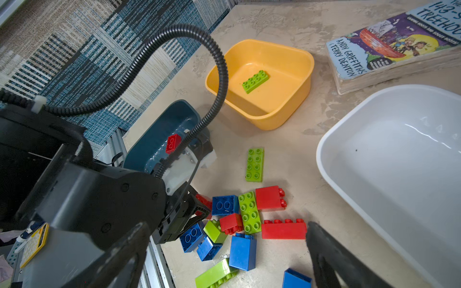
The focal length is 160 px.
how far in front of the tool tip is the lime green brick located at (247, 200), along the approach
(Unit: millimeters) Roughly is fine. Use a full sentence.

Along the tool axis, the lime green brick located at (247, 200) sits beyond the tool tip by 161 mm.

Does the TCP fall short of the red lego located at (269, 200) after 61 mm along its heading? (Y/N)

Y

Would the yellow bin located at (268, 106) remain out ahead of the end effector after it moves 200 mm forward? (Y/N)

Y

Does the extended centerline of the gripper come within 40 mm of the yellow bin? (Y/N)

N

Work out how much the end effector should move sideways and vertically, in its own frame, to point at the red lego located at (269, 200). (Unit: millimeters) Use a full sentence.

To line the gripper up with the red lego located at (269, 200) in its own frame, it should move 67 mm to the right and 111 mm down.

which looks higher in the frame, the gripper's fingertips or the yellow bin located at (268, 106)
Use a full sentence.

In the frame, the yellow bin located at (268, 106) appears higher than the gripper's fingertips.

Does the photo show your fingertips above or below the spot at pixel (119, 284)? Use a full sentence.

The fingertips appear above the spot at pixel (119, 284) in the photo.

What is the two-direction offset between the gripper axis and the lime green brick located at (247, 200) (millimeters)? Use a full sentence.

Aligning the claw with the lime green brick located at (247, 200) in the gripper's frame takes 34 mm to the right and 134 mm down.

